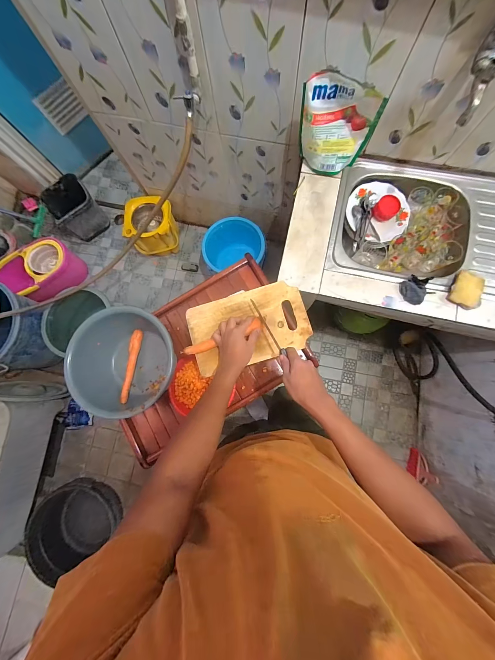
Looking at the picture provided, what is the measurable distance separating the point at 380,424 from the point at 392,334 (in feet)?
1.575

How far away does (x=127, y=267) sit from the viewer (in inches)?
60.73

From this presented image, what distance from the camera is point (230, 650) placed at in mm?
152

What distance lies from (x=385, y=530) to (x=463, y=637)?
3.50 inches

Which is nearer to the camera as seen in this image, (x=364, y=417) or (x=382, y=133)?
(x=382, y=133)

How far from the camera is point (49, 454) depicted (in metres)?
1.295

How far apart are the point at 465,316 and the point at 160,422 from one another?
971 millimetres

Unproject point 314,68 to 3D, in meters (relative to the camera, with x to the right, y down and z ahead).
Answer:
(0.164, -0.642, 0.608)

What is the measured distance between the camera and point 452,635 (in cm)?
16.4

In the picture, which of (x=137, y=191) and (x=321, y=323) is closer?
(x=321, y=323)

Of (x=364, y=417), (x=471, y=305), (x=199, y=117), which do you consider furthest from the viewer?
(x=364, y=417)

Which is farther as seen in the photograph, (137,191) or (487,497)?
(137,191)

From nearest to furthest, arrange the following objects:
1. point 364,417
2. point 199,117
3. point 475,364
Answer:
point 199,117
point 475,364
point 364,417

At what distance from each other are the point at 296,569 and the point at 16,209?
2.263 m

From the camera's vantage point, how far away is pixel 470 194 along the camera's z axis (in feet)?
2.495

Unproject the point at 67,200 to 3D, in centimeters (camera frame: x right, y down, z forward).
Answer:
(-107.9, -77.4, 148.2)

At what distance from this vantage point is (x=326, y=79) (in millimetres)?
588

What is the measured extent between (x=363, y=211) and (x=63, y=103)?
1.621 meters

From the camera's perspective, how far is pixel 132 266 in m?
1.539

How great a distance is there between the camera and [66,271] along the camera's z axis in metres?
1.383

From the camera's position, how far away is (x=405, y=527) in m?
0.320

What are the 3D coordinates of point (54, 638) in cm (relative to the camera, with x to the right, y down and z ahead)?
(-14.4, 23.0, 18.4)

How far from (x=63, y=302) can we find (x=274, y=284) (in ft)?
3.595
